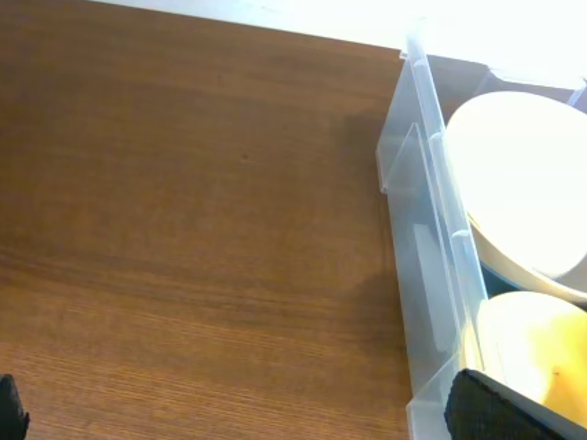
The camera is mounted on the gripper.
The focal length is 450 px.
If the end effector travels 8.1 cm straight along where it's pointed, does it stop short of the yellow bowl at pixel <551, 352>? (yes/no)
yes
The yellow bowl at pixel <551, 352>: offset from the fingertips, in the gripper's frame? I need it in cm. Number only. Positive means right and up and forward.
(23.0, -14.7, 18.6)
